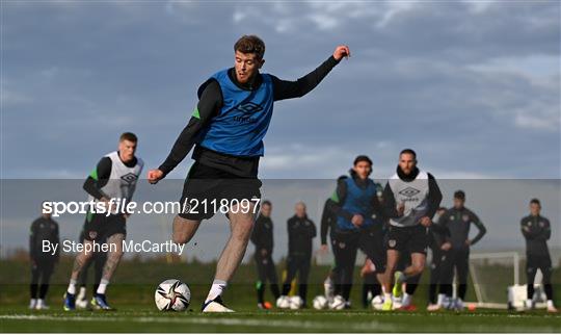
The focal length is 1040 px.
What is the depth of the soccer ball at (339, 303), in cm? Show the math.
Edges: (329, 302), (347, 302)
True size ≈ 32.1 cm
Size in pixels = 347 − 329 = 18 px
Distance = focal length × true size / size in pixels = 1040 × 32.1 / 18 = 1854.7 cm
